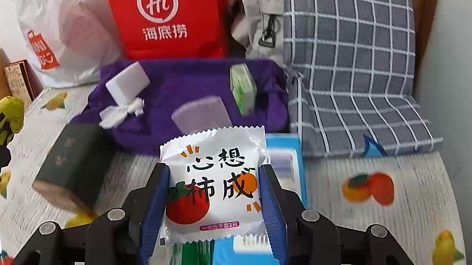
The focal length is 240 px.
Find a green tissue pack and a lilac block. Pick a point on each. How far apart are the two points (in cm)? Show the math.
Green tissue pack: pixel (243, 88), depth ~ 34.8 cm
Lilac block: pixel (201, 113), depth ~ 37.6 cm
Gap across the image ~ 7.4 cm
Depth gap = 37.6 - 34.8 = 2.8 cm
Total distance = sqrt(gap across the image**2 + depth gap**2) = sqrt(7.4**2 + 2.8**2) = 7.9 cm
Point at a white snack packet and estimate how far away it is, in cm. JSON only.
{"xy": [214, 183], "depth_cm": 11.2}
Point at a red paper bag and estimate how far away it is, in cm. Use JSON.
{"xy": [166, 2], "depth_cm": 40.7}
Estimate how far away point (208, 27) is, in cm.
43.4
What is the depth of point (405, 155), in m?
0.275
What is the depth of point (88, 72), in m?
0.481
